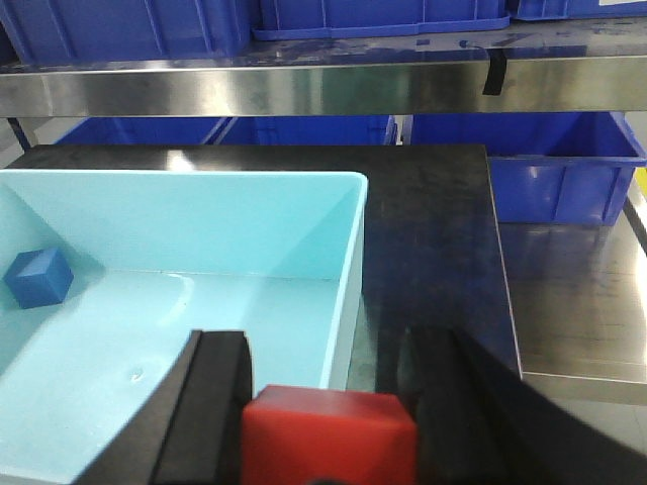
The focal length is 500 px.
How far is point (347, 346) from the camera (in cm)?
31.8
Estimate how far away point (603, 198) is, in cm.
106.3
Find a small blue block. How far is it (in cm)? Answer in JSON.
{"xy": [37, 279], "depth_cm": 41.3}
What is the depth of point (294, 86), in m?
0.577
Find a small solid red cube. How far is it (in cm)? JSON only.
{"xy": [330, 440], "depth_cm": 9.2}
